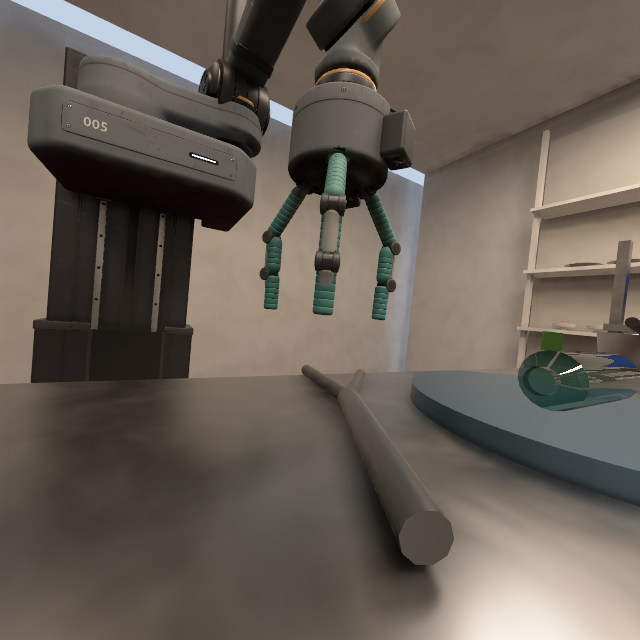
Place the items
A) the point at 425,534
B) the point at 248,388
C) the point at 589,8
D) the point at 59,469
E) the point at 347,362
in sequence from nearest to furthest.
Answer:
the point at 425,534, the point at 59,469, the point at 248,388, the point at 589,8, the point at 347,362

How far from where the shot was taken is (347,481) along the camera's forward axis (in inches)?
4.82

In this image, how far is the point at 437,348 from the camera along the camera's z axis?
4.00 meters

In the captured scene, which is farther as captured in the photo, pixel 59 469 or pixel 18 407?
pixel 18 407

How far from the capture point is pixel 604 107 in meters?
2.65

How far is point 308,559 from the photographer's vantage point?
8.2 centimetres

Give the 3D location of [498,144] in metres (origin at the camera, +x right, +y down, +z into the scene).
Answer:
(2.143, -2.107, 3.464)

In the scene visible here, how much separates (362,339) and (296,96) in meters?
3.11

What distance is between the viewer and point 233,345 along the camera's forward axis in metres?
3.42

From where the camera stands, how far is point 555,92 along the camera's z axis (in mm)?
2689

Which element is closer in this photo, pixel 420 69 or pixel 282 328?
pixel 420 69

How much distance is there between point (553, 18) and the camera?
2062 mm

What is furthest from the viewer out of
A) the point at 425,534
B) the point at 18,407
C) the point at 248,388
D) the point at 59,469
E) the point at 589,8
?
the point at 589,8

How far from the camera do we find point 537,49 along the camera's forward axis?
229.8 centimetres

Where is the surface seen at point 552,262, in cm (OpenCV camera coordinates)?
(231.9, -57.4, 287.9)

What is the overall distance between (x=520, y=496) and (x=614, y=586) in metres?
0.04

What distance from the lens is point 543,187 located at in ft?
9.26

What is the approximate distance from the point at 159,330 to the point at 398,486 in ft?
2.04

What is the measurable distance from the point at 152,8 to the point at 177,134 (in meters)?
3.06

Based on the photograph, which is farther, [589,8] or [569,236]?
[569,236]

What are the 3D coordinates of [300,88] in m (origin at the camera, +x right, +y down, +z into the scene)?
(-0.198, -2.354, 2.935)

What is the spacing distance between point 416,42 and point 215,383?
3.22 meters

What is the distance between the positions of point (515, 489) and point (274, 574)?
0.11 metres
